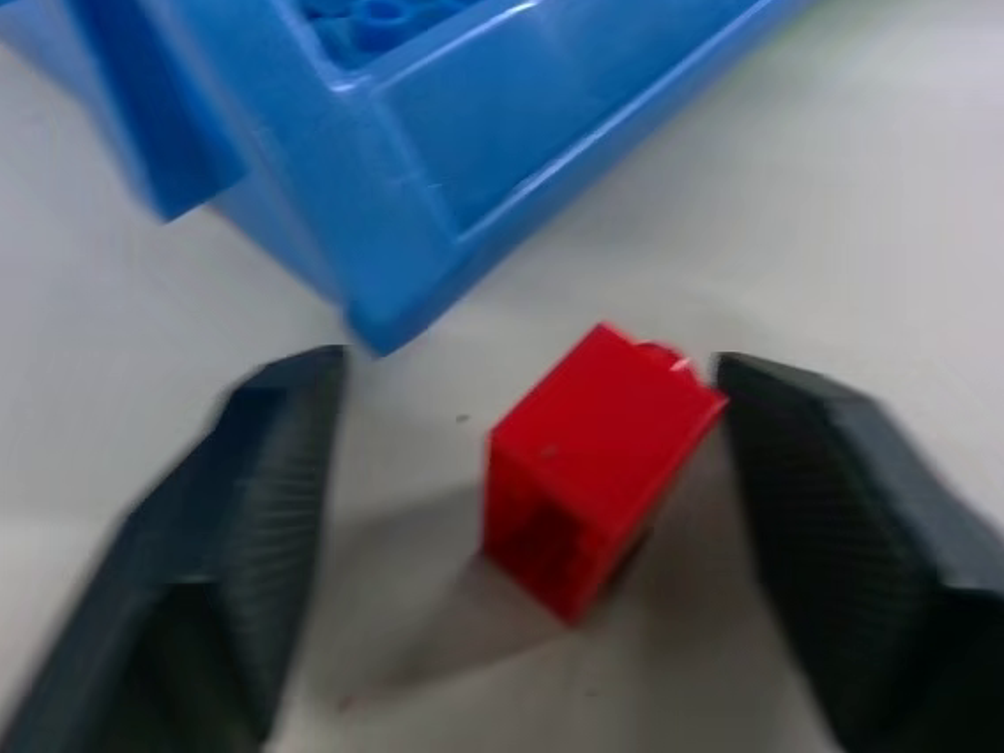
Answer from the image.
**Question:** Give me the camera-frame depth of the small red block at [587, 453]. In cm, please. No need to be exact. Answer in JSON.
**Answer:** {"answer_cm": 8}

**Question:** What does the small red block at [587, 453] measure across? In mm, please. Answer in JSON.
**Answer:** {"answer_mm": 19}

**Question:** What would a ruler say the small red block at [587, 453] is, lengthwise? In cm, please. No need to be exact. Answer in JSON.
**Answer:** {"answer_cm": 4}

